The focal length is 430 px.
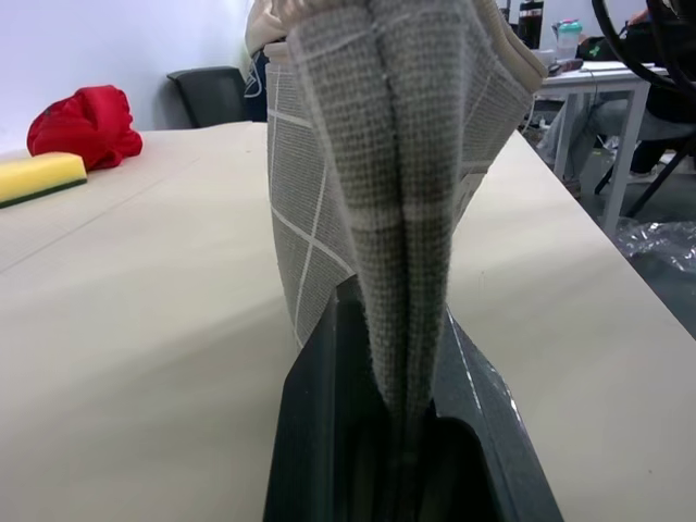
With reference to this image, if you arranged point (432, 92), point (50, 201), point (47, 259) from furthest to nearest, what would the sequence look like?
point (50, 201) → point (47, 259) → point (432, 92)

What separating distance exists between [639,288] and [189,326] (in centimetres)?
22.6

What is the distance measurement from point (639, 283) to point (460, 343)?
0.199 meters

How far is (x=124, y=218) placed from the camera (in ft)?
1.210

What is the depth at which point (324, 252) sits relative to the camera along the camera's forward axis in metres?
0.114

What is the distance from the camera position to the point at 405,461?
0.062 metres

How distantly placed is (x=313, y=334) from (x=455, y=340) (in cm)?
2.4

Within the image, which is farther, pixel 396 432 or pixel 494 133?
pixel 494 133

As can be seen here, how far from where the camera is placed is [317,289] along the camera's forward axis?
0.397ft

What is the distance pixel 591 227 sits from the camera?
28.5 cm

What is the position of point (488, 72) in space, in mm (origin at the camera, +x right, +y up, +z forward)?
(31, 41, 92)

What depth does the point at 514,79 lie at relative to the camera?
0.324 feet

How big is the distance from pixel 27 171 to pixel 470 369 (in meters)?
0.547

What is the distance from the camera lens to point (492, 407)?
63 millimetres

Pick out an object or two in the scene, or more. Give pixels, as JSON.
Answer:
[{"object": "plaid fabric", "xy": [393, 163]}]

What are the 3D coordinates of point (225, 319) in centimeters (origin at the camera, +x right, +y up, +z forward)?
(-5.9, -2.7, 20.8)

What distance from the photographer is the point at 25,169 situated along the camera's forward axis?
1.509 feet

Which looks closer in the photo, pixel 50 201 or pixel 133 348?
pixel 133 348
